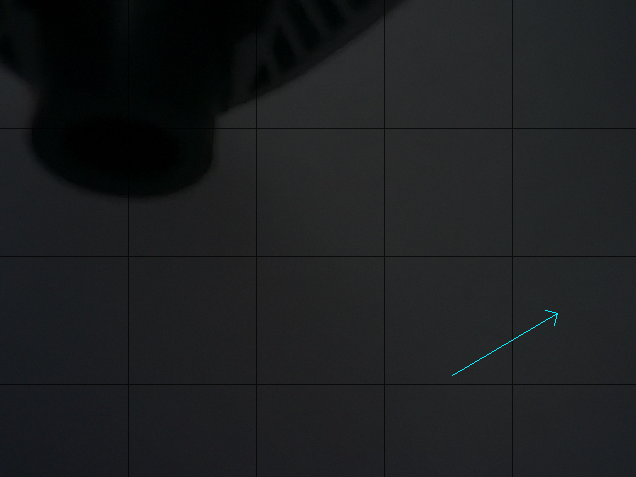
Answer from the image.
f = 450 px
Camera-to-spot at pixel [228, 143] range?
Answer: Roughly 5.4 in.
